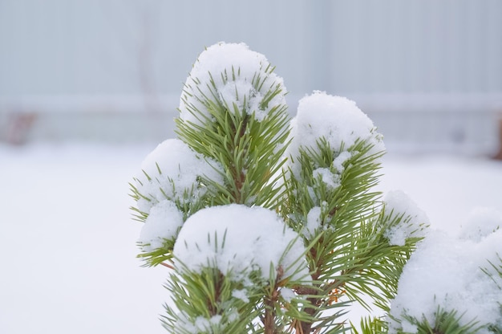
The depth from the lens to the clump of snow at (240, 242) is 48.3 cm.
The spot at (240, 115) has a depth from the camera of 54.4 cm.
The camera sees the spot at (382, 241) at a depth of 60.2 cm.
